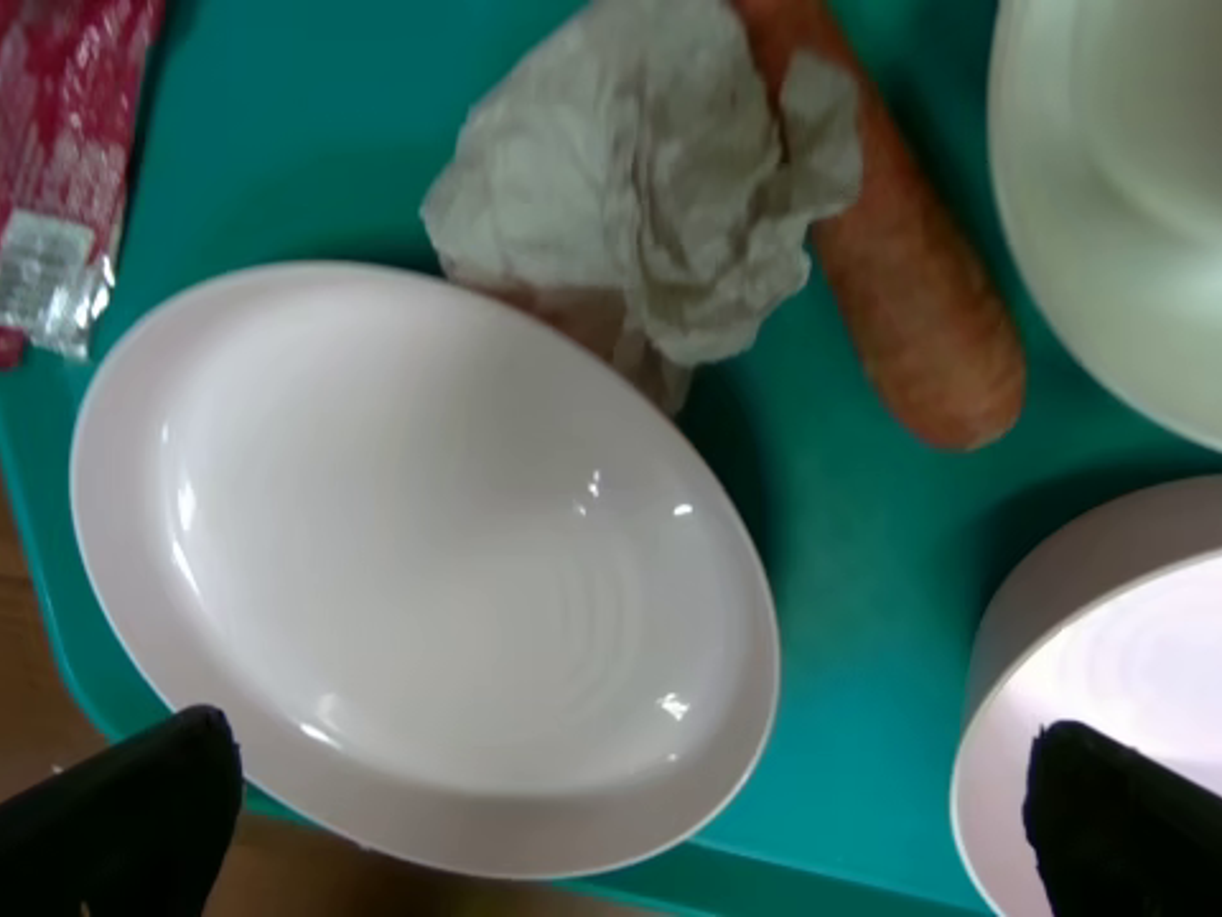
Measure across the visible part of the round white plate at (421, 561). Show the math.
Real size ≈ 17.9 cm
Edges: (147, 316), (703, 821)
Apparent size = sqrt((703 - 147)^2 + (821 - 316)^2) = 751 px
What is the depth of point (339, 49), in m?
0.177
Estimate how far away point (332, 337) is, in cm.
19.1
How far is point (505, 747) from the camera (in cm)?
24.3
